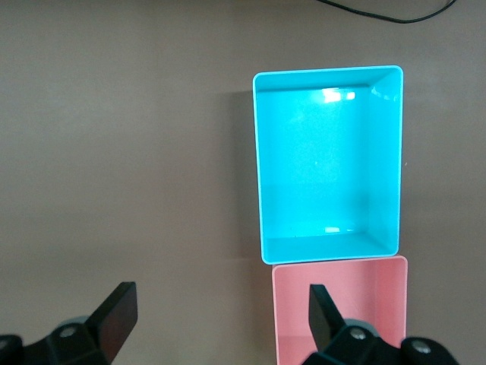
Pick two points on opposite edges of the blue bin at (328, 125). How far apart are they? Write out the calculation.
Actual size ≈ 25.2 cm
Opposite edges: (258, 168), (400, 161)
Size in the image = √((400 − 258)² + (168 − 161)²) = 142 px
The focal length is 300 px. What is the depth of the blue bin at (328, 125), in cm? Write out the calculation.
Distance = focal length × actual size ÷ size in the image = 300 × 25.2 ÷ 142 = 53.2 cm
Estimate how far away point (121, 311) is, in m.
0.132
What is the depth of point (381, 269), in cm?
60.0
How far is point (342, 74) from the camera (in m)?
0.486
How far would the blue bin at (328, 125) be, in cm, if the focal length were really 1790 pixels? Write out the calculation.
Distance = focal length × actual size ÷ size in the image = 1790 × 25.2 ÷ 142 = 317.7 cm
